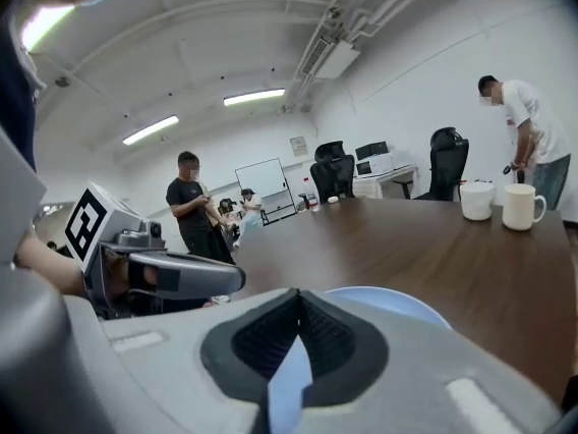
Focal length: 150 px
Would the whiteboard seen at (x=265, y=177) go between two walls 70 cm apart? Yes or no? no
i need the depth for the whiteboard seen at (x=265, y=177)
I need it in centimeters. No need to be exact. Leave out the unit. 417
